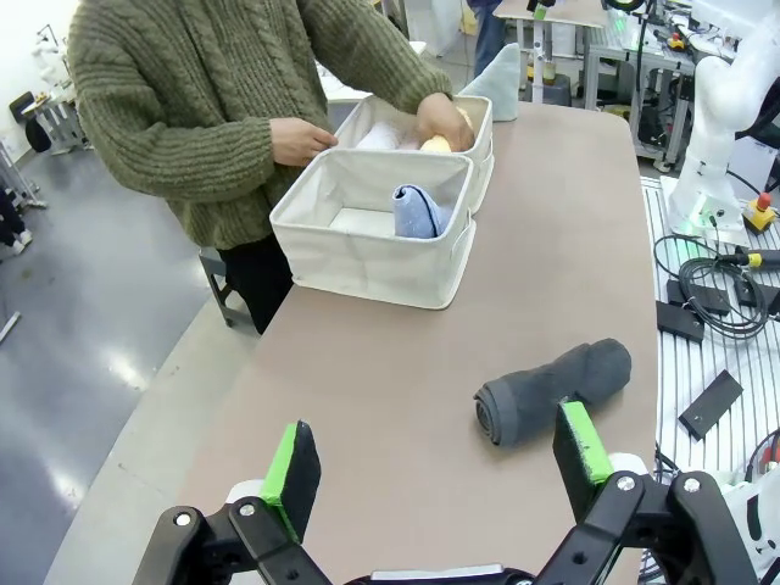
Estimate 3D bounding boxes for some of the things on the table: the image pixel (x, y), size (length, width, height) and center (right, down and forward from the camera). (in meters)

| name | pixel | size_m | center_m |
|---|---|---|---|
| dark gray rolled towel | [513, 408] | [0.204, 0.071, 0.077] | [0.204, 0.127, 0.504] |

